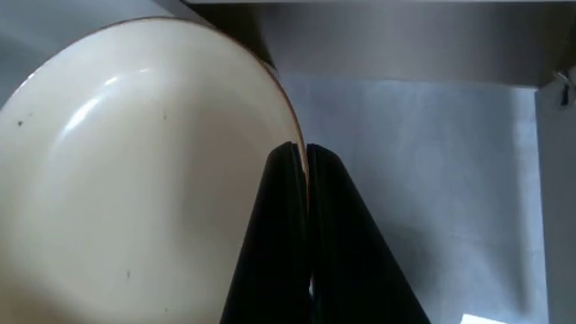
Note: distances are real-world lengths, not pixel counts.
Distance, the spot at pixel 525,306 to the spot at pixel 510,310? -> 23 millimetres
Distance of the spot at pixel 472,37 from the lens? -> 568 millimetres
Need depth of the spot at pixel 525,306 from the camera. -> 669 millimetres
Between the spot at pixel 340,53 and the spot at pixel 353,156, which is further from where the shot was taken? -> The spot at pixel 353,156
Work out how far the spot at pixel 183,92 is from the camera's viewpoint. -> 170 millimetres
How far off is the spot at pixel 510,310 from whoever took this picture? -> 676 millimetres
